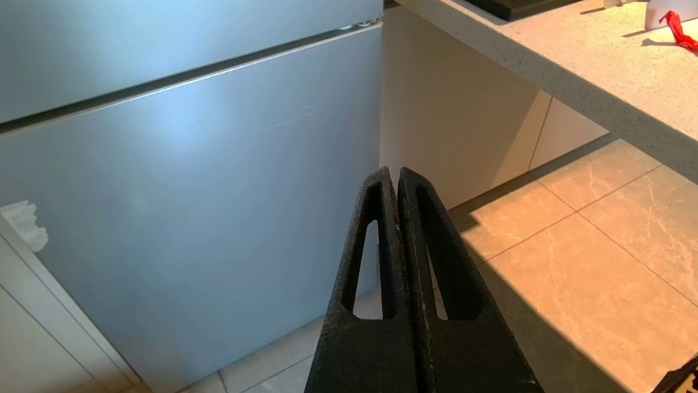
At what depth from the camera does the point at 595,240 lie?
1.360 metres

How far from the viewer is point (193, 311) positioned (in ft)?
3.053

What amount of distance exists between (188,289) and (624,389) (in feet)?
3.364

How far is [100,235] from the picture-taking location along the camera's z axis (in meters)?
0.706

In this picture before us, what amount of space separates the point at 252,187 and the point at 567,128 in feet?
3.467

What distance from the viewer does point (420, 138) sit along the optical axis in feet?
3.483

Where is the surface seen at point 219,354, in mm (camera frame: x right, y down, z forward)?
(-308, 372, 1074)

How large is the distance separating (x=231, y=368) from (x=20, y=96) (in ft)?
2.668

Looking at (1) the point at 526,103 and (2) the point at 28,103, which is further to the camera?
(1) the point at 526,103

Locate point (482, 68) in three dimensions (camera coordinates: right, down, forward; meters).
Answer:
(0.301, -0.291, 1.017)

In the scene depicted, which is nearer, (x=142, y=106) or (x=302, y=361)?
(x=142, y=106)

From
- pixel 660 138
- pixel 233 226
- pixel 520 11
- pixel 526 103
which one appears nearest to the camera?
pixel 660 138

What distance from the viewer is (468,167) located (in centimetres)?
124.6

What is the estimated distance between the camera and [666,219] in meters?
1.402

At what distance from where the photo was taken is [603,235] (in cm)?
137.1

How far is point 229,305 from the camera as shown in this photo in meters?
0.976

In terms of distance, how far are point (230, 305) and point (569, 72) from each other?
0.787 m

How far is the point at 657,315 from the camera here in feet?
3.890

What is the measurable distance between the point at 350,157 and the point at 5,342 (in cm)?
72.5

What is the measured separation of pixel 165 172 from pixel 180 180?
1.14 inches

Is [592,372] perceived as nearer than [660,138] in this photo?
No

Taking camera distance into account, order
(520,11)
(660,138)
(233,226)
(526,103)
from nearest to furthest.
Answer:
(660,138), (520,11), (233,226), (526,103)

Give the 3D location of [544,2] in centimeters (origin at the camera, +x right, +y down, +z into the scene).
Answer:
(26.5, -26.3, 60.6)
